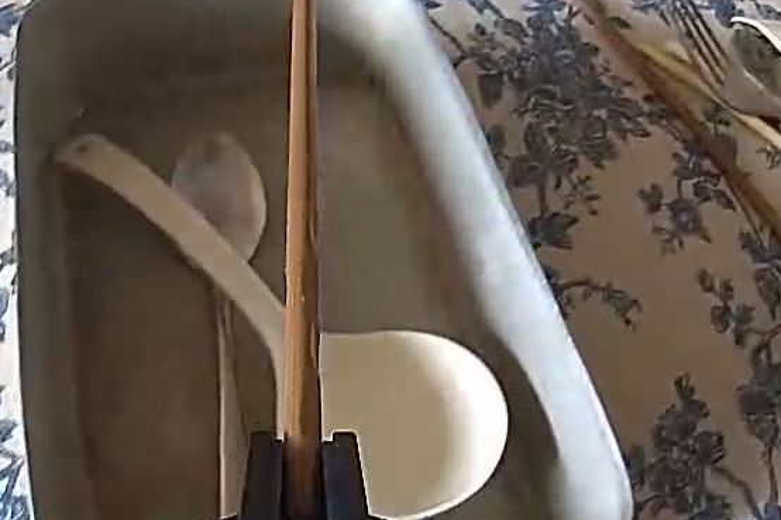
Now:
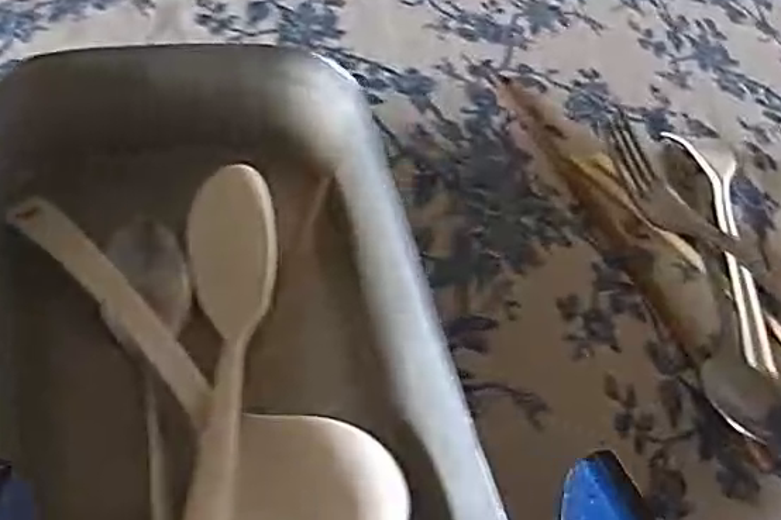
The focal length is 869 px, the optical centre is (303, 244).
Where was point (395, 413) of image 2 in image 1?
[480, 320]
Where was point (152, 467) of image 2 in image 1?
[223, 395]
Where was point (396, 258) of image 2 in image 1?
[468, 158]
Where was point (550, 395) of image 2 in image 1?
[640, 291]
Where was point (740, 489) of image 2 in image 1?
out of view
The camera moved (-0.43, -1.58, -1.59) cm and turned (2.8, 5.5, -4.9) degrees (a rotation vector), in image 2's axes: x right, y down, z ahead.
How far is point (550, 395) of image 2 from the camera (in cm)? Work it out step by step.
Match in image 1: (640, 291)
Lens distortion: too large to triangulate
Depth ≈ 28.6 cm
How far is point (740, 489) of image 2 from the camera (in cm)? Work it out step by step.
Match in image 1: out of view, so can't triangulate
Depth ≈ 27.3 cm
